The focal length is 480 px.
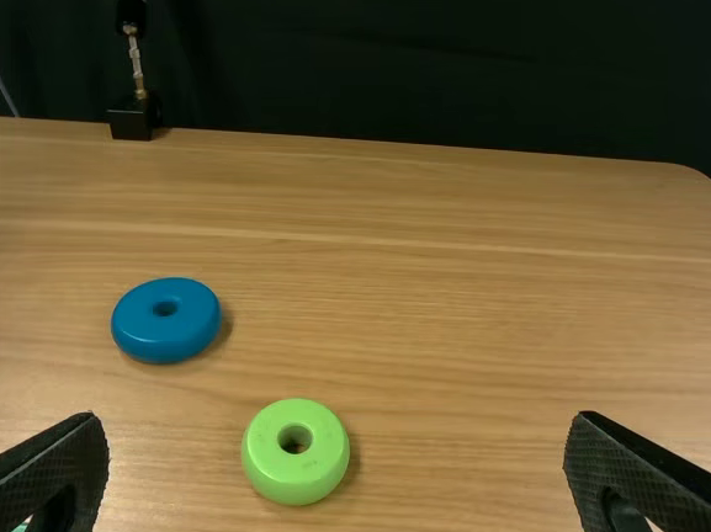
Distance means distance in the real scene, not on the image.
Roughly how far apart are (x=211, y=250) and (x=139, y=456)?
0.186 m

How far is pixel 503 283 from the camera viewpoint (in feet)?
1.277

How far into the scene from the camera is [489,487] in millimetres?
247

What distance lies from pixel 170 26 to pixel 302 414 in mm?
601

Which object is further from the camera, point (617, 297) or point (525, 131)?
point (525, 131)

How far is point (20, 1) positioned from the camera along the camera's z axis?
2.005 feet

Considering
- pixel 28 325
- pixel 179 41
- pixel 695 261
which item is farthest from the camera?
pixel 179 41

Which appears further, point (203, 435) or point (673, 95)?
point (673, 95)

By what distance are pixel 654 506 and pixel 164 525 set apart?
0.212 m

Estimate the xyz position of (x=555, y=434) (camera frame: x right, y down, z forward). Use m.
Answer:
(0.114, 0.096, 0.278)

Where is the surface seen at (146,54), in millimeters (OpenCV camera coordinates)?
(-284, -288, 631)

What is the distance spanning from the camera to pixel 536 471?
25.8cm

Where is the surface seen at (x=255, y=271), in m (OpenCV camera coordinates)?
(-0.078, 0.004, 0.372)

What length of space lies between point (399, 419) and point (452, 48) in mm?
538

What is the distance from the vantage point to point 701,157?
0.716 m

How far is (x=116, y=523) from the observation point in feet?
0.694

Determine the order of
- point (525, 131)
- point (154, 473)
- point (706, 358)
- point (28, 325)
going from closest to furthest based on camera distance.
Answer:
point (154, 473) < point (28, 325) < point (706, 358) < point (525, 131)

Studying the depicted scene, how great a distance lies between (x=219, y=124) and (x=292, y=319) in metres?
0.478

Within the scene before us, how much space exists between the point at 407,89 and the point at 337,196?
0.278 metres

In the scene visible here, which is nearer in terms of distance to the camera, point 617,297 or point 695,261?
point 617,297

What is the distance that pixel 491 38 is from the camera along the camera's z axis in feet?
2.081

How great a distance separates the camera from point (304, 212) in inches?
17.72

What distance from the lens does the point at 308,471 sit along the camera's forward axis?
222 mm
